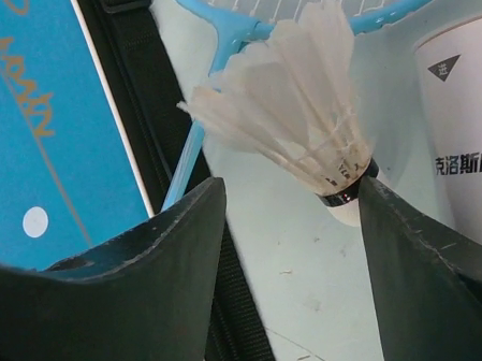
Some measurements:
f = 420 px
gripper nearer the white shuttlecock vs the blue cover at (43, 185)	the white shuttlecock
